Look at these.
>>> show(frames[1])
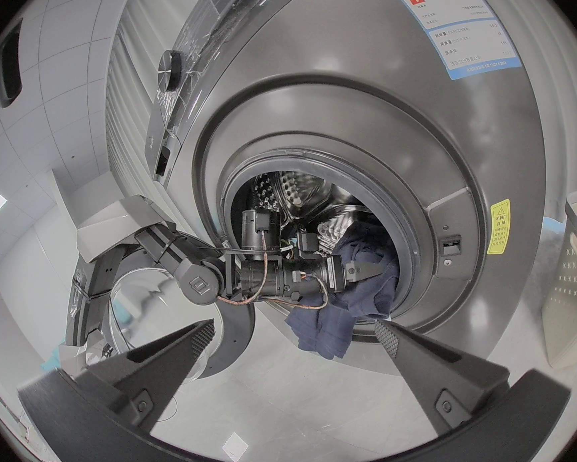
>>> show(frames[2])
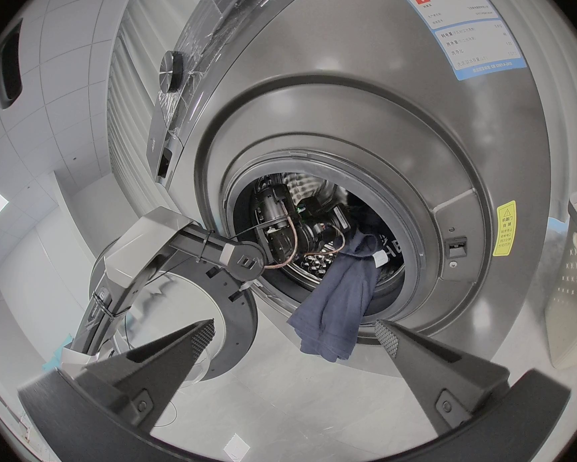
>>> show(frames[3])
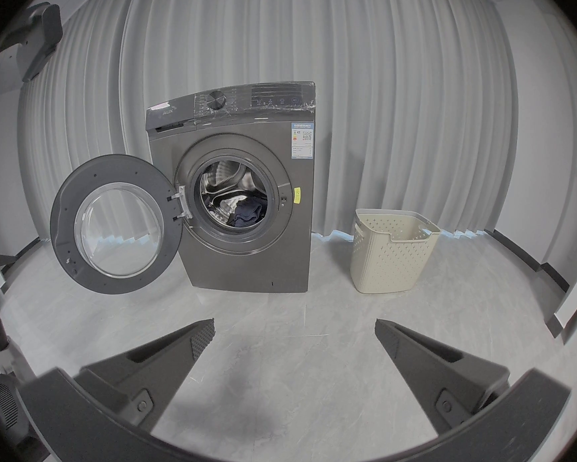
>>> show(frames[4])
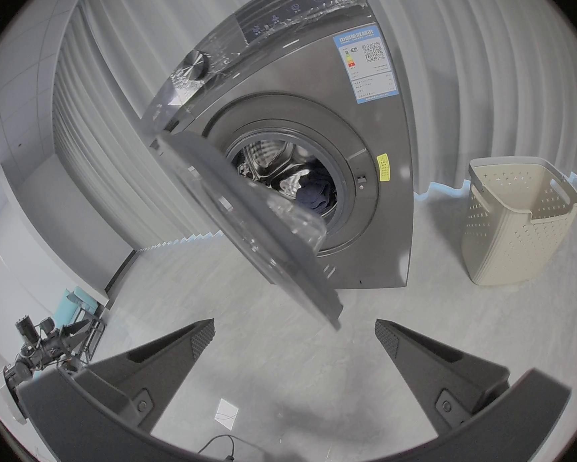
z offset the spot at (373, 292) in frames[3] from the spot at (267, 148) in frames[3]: 25.1 centimetres
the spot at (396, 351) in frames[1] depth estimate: 6.9 centimetres
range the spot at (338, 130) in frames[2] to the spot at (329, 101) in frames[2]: 2.6 centimetres
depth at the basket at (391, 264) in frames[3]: 68.1 centimetres
